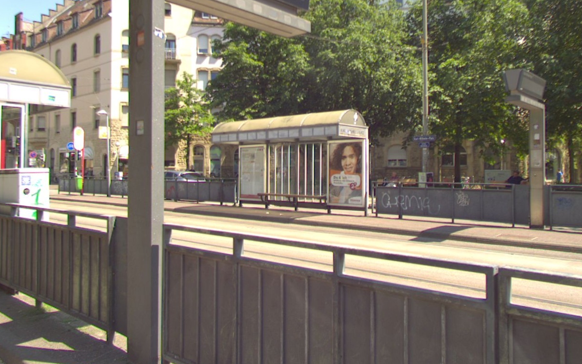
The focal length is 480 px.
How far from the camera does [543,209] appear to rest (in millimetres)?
10594

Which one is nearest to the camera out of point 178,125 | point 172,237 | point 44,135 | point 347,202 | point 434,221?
point 172,237

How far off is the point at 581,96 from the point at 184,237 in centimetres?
1683

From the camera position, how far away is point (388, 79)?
975 inches

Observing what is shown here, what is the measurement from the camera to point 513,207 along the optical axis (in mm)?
10941

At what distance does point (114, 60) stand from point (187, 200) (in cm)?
2957

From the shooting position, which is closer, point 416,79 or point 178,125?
point 416,79

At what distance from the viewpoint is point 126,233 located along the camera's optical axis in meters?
11.2

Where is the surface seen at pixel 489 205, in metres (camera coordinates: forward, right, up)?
(11.27, 4.60, -0.51)

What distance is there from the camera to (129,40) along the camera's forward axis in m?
3.27

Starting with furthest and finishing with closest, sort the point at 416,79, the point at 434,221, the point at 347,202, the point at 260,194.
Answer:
the point at 416,79
the point at 260,194
the point at 347,202
the point at 434,221

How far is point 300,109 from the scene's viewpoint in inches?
1045

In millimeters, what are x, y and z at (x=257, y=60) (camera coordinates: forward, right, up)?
(28979, -2053, 7211)

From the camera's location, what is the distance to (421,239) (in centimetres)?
1010

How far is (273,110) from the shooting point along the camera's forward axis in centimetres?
2681

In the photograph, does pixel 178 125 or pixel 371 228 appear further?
pixel 178 125

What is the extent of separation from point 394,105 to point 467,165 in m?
25.0

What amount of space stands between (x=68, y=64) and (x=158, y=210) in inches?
1542

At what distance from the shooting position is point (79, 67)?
47459mm

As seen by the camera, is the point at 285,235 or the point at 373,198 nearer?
the point at 285,235

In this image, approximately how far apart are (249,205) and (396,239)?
7268mm

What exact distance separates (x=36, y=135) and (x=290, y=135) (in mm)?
47945

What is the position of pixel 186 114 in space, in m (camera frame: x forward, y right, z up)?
(40.49, -8.87, 5.57)
